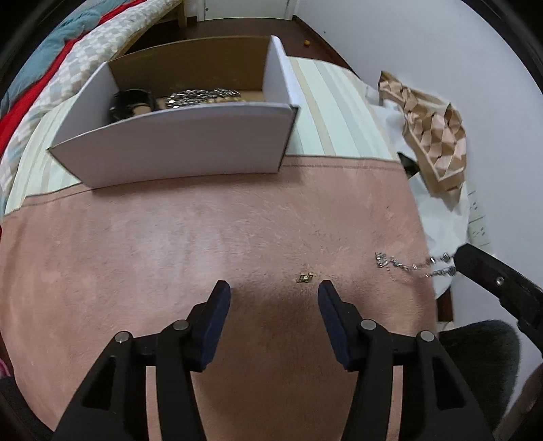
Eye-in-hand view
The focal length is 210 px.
Based on this photo, what's the distance between the spot at (x=295, y=108) and the spot at (x=192, y=268) (cm)? No need to be exact. Tell me briefly. Roughly 12 centimetres.
Need depth of the spot at (x=277, y=255) from the camera. Use cm. No need to be exact. Tell me briefly. Roughly 14 centimetres.
Find the distance between the spot at (x=295, y=108) and the camera. Use cm. No need to be exact. Tell me briefly. Depth: 10 centimetres.
What is the distance between the spot at (x=243, y=372) and the spot at (x=336, y=208), measured point to point (cm)? No need to be exact. Tell me briefly. Roughly 14 centimetres in a straight line.
Compute the depth of the spot at (x=243, y=372) in camera coordinates. Use cm. No need to be exact. Answer in a sentence. It's 12 centimetres away.
In this image, is the spot at (x=336, y=208) over 10 centimetres away from the camera? yes
From where this photo was taken, how far away is the spot at (x=146, y=257) (cm)? No need to be exact. Tell me briefly. Estimated at 13 centimetres.
